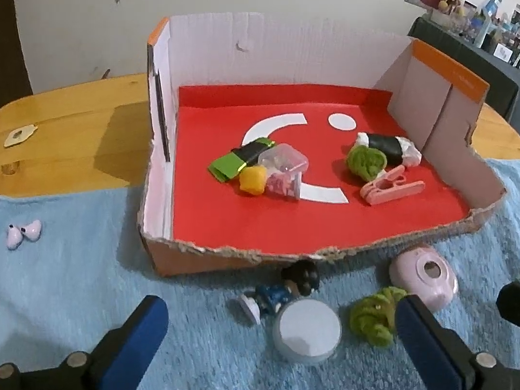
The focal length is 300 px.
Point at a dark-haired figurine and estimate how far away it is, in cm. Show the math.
Location: (300, 278)
Edge pixels: (244, 311), (317, 270)
Size in pixels = √((317 − 244)² + (311 − 270)²) = 84 px
Real size ≈ 4.9 cm
Depth = focal length × real size ÷ size in pixels = 300 × 4.9 ÷ 84 = 17.5 cm
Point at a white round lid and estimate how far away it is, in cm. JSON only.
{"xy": [308, 330], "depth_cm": 15.7}
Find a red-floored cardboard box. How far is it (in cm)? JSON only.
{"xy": [434, 102], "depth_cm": 27.3}
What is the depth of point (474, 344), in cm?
16.6
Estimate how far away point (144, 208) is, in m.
0.146
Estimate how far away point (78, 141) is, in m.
0.258
